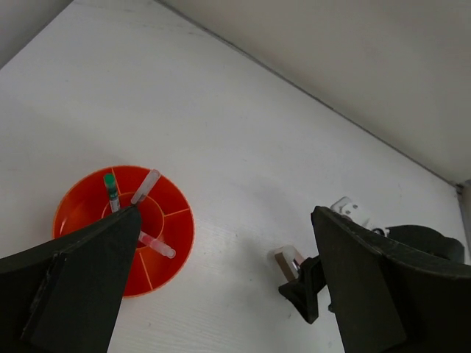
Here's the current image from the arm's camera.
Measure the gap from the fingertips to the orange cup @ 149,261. Approx. 0.219 m
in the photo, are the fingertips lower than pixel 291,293 No
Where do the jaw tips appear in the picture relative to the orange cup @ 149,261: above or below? Above
